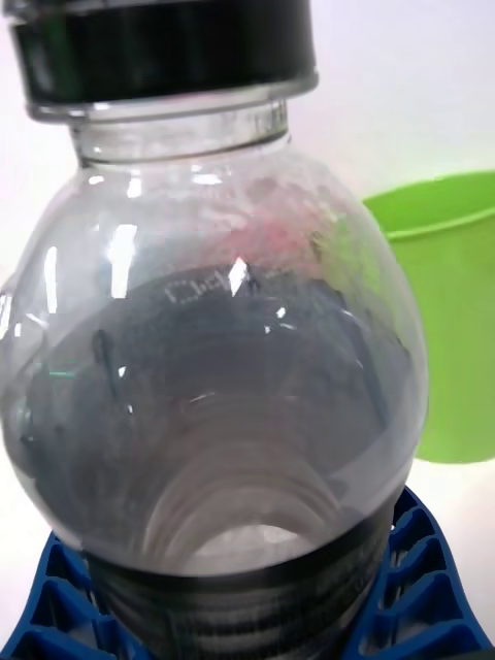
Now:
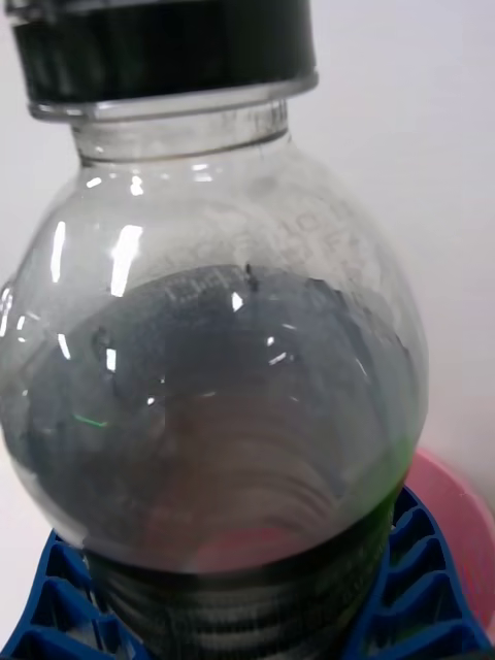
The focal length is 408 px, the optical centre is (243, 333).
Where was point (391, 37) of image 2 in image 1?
out of view
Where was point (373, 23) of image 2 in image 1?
out of view
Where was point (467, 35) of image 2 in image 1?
out of view
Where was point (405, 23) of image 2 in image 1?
out of view
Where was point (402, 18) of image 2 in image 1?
out of view
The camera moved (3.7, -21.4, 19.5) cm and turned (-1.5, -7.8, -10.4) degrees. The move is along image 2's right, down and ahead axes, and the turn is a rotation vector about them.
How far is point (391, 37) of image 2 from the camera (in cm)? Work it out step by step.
Same point in image 1: out of view, so can't triangulate
Depth by eye ≈ 18.6 cm
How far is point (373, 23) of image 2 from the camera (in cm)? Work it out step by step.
Same point in image 1: out of view, so can't triangulate
Depth by eye ≈ 18.8 cm
